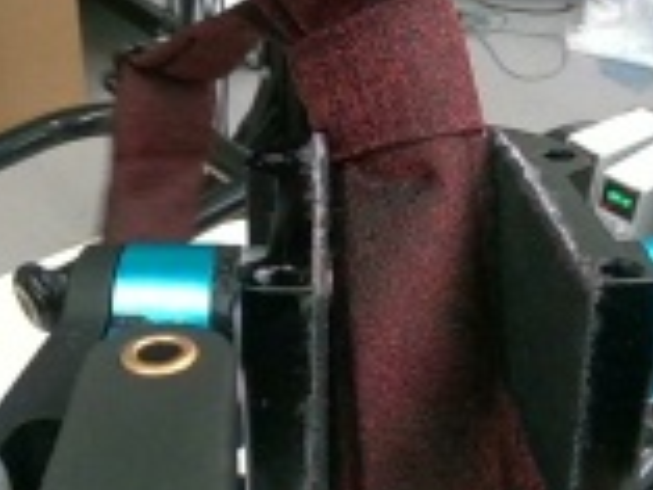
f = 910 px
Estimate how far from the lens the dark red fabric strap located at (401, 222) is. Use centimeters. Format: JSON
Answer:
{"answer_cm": 9.6}
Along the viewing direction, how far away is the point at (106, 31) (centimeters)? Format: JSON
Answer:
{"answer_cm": 216.0}
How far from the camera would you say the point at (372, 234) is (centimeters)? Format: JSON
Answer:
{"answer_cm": 9.6}
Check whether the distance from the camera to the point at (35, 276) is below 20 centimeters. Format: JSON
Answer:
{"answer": true}
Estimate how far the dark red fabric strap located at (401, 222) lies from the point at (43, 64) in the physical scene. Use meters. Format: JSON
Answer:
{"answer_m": 1.852}
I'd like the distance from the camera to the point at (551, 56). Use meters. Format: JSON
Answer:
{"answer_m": 2.238}
